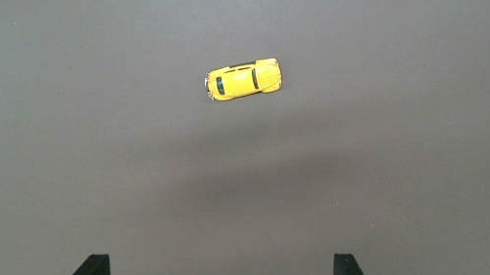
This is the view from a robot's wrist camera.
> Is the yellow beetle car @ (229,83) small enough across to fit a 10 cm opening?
yes
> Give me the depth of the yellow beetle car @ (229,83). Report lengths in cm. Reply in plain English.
Judging by eye, the yellow beetle car @ (229,83) is 53 cm from the camera.
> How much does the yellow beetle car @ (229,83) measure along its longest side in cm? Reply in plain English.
Lengthwise, the yellow beetle car @ (229,83) comes in at around 11 cm.
